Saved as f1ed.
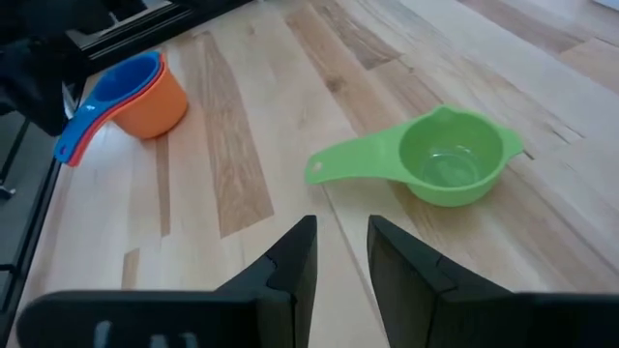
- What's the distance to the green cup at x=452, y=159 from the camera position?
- About 22.1 cm
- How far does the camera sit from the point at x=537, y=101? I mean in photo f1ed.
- About 23.9 cm
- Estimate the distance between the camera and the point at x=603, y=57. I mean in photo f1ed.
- About 24.6 cm
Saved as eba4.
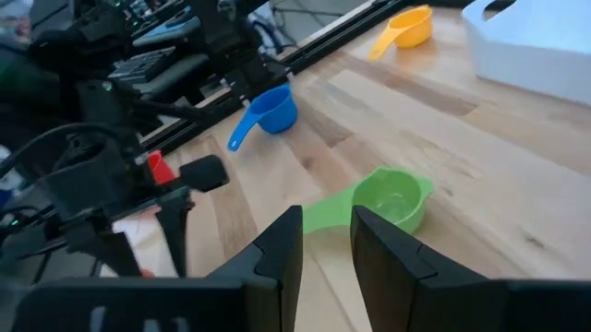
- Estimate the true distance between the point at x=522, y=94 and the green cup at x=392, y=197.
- About 19.7 cm
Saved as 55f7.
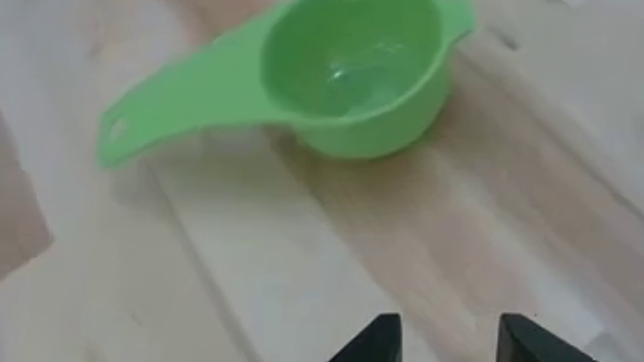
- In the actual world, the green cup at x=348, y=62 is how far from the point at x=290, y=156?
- About 4.1 cm
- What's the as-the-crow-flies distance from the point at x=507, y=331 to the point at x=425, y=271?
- About 9.1 cm
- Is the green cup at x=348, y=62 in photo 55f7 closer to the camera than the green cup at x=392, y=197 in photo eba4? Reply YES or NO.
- YES
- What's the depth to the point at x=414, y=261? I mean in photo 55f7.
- About 18.6 cm
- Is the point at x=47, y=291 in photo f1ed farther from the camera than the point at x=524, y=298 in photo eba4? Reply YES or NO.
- YES
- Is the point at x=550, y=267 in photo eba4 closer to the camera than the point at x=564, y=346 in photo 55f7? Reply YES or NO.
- NO
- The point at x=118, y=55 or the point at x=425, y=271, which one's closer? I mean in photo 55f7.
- The point at x=425, y=271
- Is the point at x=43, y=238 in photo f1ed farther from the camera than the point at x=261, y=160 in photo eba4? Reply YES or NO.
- NO
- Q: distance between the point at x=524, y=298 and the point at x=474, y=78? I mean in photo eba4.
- About 42.4 cm
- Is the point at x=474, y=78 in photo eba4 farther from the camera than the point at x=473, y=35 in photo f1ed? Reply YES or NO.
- YES
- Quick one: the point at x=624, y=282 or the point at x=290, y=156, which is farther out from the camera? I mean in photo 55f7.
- The point at x=290, y=156
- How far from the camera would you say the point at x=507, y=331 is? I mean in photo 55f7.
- About 9.2 cm
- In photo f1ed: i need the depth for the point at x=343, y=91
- About 30.9 cm
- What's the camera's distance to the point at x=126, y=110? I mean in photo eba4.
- About 27.6 cm
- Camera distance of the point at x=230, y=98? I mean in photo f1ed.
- About 35.6 cm
